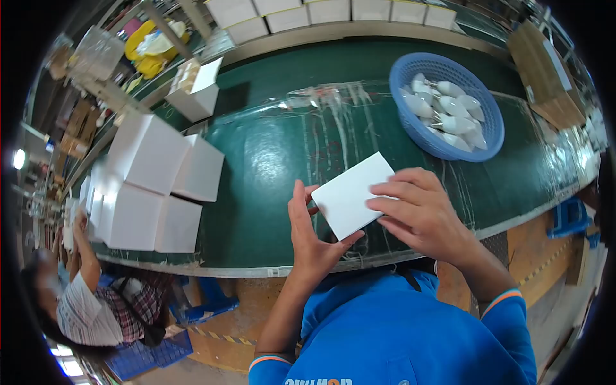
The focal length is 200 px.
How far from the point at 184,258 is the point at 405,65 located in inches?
27.95

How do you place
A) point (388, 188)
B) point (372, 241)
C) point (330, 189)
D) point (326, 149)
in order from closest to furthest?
1. point (388, 188)
2. point (330, 189)
3. point (372, 241)
4. point (326, 149)

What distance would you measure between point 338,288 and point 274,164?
30.0cm

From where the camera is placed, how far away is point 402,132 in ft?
1.293

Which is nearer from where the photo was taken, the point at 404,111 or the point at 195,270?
the point at 404,111

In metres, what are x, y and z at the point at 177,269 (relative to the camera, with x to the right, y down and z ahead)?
(-0.353, 0.189, 0.400)

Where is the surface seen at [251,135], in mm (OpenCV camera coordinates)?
(-151, -148, 447)

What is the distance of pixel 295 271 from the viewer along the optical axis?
0.269m

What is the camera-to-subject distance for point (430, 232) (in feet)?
0.592

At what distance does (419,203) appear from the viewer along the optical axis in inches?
7.37

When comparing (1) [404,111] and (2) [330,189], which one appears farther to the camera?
(1) [404,111]

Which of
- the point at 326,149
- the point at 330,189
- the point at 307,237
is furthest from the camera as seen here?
the point at 326,149

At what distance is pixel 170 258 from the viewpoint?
414 millimetres

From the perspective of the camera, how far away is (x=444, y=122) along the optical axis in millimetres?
306

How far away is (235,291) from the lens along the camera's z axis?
1.153 m

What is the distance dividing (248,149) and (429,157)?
16.19 inches

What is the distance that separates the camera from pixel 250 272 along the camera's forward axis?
37.0 centimetres

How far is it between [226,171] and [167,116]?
441 mm

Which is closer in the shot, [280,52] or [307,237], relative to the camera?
[307,237]

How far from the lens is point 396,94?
305mm

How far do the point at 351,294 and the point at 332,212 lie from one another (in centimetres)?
19.9

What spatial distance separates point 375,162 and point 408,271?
272 millimetres

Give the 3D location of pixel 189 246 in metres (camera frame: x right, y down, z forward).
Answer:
(-0.292, 0.118, 0.390)
